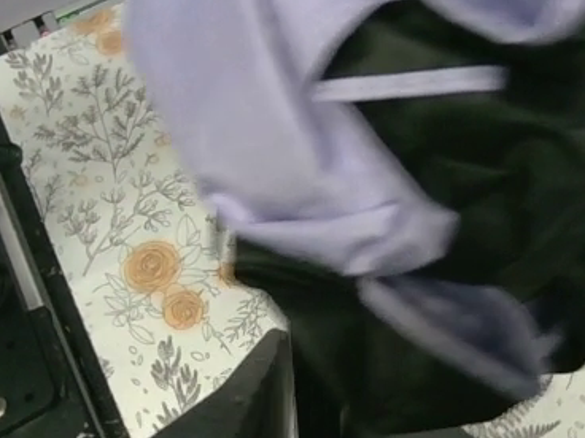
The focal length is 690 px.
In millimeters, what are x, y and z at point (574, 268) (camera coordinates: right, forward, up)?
(31, 74, -6)

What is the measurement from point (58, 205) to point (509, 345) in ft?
1.536

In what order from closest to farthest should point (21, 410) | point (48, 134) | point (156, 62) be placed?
point (156, 62) < point (21, 410) < point (48, 134)

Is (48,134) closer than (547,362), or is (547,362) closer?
(547,362)

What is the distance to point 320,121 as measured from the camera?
7.2cm

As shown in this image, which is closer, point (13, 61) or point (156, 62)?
point (156, 62)

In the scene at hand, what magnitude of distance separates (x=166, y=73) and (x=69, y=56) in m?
0.528

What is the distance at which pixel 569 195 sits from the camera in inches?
2.71

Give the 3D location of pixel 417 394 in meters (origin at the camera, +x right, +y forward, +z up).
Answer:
(0.014, 0.078, -0.020)

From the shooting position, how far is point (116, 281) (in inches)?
18.11

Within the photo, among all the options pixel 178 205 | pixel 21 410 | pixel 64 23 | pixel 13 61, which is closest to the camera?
pixel 21 410

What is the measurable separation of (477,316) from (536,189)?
0.049ft

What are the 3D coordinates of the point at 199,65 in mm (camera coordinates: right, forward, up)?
(-11, 84, 18)

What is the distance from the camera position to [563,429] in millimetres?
371

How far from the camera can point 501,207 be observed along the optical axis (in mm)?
69

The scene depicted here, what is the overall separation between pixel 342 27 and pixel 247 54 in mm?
11

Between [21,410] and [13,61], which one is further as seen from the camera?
[13,61]

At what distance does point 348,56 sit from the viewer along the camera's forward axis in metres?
0.070

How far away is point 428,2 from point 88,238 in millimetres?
443

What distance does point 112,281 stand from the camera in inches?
18.12

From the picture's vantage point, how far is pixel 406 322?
73mm

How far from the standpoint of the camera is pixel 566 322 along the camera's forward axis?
7.8cm
